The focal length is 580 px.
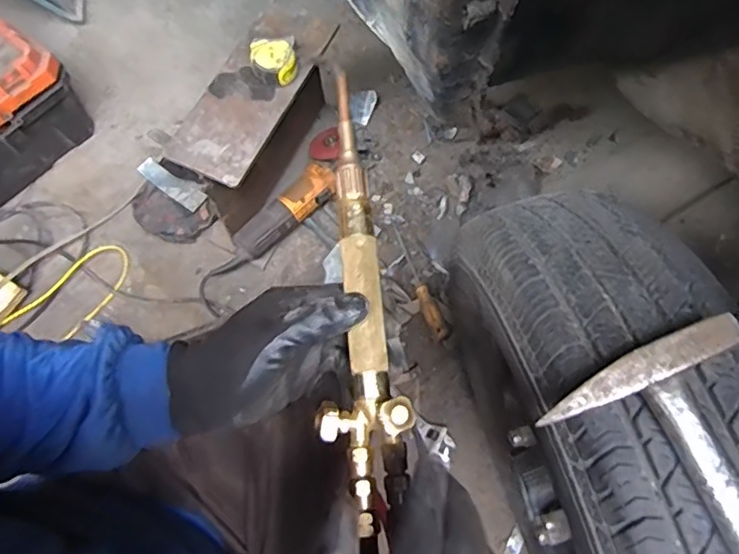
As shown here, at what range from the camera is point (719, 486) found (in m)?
0.289

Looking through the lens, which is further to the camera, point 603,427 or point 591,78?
point 591,78

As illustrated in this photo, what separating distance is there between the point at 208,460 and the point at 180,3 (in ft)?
3.869

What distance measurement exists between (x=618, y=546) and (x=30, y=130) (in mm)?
1116

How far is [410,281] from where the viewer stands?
1.028 meters

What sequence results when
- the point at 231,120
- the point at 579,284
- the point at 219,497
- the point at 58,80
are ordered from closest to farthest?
the point at 579,284, the point at 219,497, the point at 231,120, the point at 58,80

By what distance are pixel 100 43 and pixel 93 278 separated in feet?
1.908

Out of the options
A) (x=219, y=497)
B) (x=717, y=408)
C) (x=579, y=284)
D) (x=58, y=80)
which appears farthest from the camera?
(x=58, y=80)

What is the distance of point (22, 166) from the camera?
1.084 m

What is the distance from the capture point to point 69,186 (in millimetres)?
1149

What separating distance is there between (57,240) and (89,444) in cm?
83.2

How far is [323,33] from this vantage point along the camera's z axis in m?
0.915

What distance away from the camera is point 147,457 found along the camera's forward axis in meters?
0.560

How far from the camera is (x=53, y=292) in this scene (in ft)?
3.450

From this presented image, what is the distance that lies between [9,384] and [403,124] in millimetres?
922

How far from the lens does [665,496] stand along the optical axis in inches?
12.15

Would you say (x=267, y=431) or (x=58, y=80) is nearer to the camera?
(x=267, y=431)

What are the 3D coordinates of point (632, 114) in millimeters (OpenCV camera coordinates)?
(518, -321, 1111)

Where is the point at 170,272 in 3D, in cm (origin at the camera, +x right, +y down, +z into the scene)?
(-35.7, -0.7, 106.2)

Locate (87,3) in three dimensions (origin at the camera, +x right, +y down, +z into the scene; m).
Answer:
(-0.642, -0.627, 1.358)

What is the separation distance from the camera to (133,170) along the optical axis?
1144 millimetres

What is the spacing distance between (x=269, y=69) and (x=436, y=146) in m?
0.400

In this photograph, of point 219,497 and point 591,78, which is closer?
point 219,497
